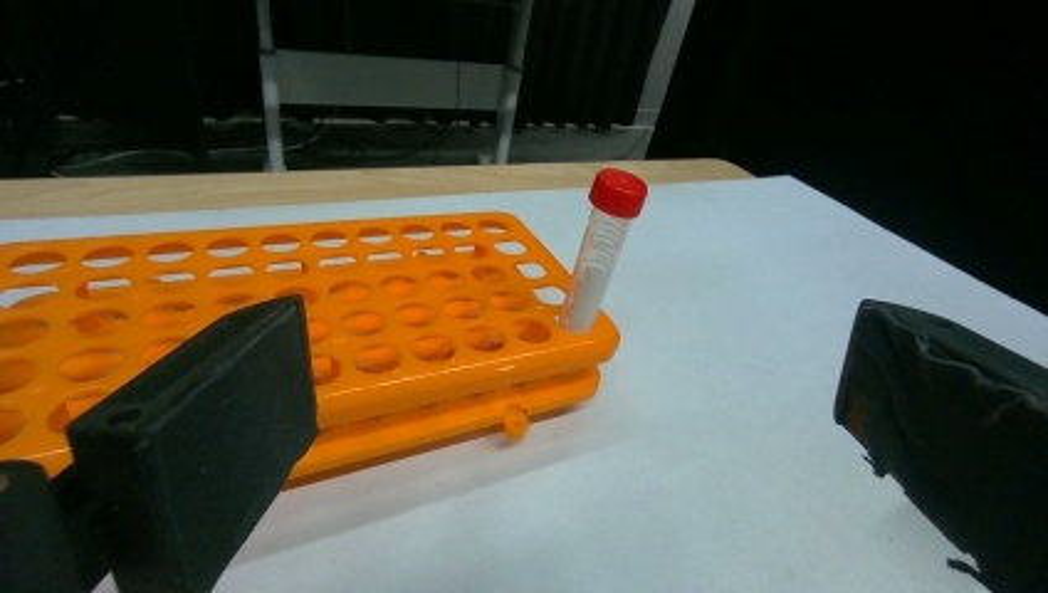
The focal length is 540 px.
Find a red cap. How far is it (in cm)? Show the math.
Pixel: (616, 191)
Endpoints: (594, 185), (644, 201)
Size in the image = √((644 − 594)² + (201 − 185)²) = 52 px
Physical size ≈ 1.9 cm
Distance = focal length × physical size ÷ size in the image = 540 × 1.9 ÷ 52 = 19.7 cm
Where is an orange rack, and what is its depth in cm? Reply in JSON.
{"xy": [448, 359], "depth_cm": 21.7}
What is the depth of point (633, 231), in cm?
44.5
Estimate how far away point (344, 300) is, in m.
0.234
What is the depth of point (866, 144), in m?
1.024
